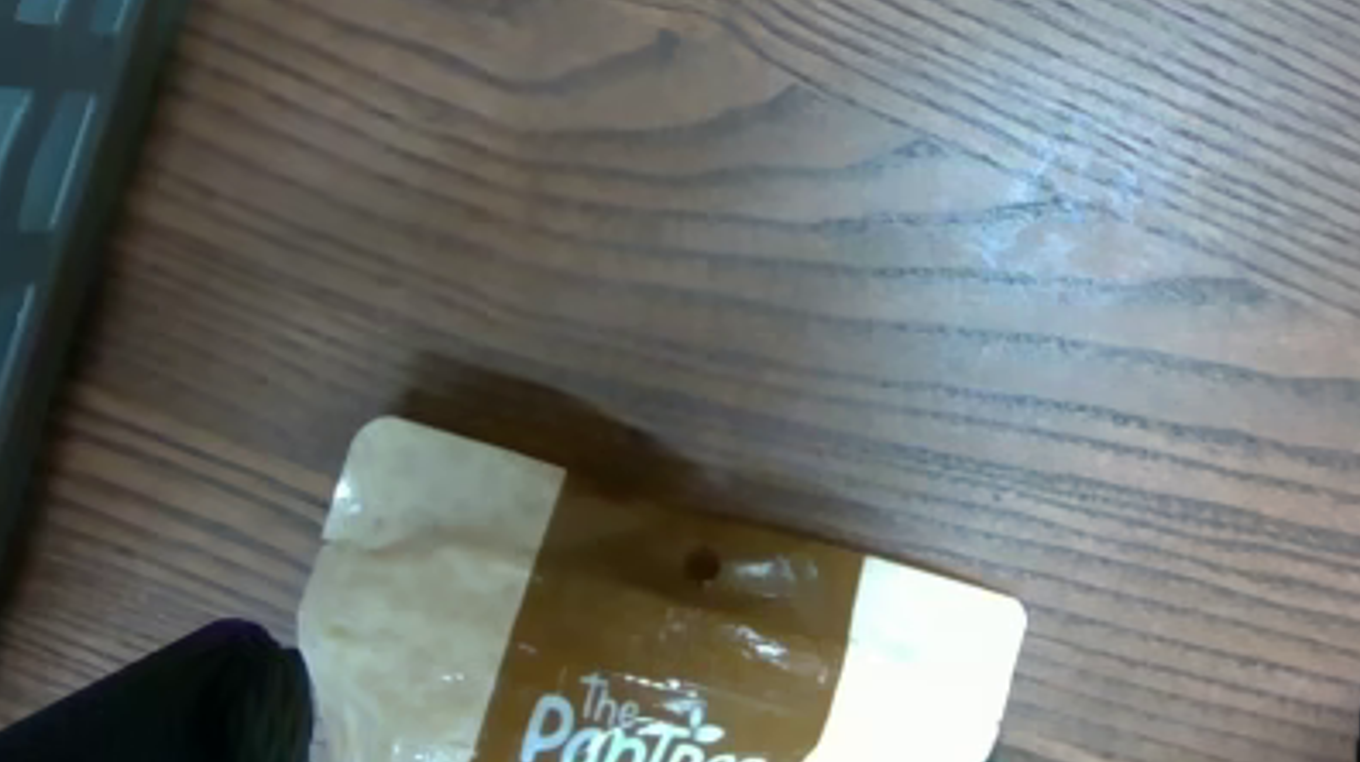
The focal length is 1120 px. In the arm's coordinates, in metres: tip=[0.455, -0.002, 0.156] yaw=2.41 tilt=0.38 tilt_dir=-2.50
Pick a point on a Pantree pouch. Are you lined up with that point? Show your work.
Pantree pouch: pixel (661, 701)
Where the gripper would land: (762, 385)
Gap right in the picture: about -0.021 m
Gap up in the picture: about -0.060 m
Picture right, in the arm's axes = (cos(yaw), sin(yaw)) = (cos(2.41), sin(2.41)) = (-0.744, 0.668)
Picture up, in the arm's axes = (-sin(yaw), cos(yaw)) = (-0.668, -0.744)
Move = gap right * picture right + gap up * picture up = -0.021 * (-0.744, 0.668) + (-0.060) * (-0.668, -0.744) = (0.056, 0.031) m
Target = tip + move = (0.455, -0.002) + (0.056, 0.031) = (0.511, 0.029) m
Distance to move = sqrt(0.056^2 + 0.031^2) = 0.064 m
Lined up (within 0.02 m)? 0.064 >= 0.02, so no
